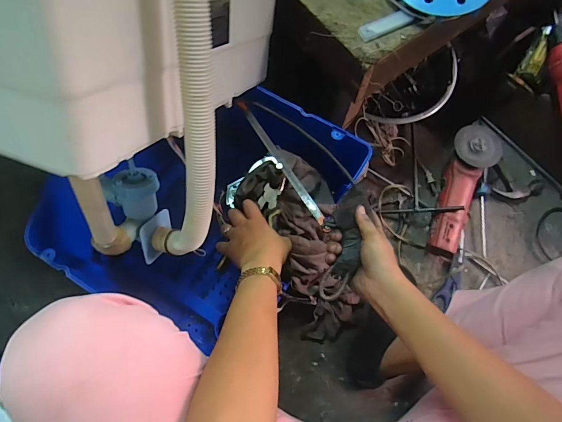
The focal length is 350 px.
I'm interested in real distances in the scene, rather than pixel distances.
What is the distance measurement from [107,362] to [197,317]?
1.365ft

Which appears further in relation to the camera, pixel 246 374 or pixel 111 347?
pixel 246 374

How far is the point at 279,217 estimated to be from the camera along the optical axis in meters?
0.584

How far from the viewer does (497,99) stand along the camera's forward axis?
803 mm

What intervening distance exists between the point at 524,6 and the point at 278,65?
1.969ft

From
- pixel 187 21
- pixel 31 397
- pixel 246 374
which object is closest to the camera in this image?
pixel 31 397

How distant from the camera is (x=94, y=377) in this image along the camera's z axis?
0.265 meters

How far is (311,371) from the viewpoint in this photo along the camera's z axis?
2.260 ft

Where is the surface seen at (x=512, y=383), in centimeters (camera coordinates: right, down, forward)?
(22.0, 16.4, 33.9)

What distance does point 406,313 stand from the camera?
0.410 metres

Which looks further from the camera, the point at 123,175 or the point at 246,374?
the point at 123,175

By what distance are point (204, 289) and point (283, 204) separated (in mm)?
250

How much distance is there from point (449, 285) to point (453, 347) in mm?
411

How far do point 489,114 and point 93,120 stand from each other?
0.852 meters

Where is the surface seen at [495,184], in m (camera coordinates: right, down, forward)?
(0.490, -0.061, 0.818)

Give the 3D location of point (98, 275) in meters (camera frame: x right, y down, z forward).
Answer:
(-0.322, 0.113, 0.607)

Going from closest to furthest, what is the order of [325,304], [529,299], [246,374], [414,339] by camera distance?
[246,374] → [414,339] → [529,299] → [325,304]

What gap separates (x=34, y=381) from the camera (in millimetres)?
258

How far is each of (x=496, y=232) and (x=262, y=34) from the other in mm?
649

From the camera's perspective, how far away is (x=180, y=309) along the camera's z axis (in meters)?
0.673

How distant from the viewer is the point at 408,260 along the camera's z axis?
2.487ft

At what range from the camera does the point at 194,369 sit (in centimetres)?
34.0
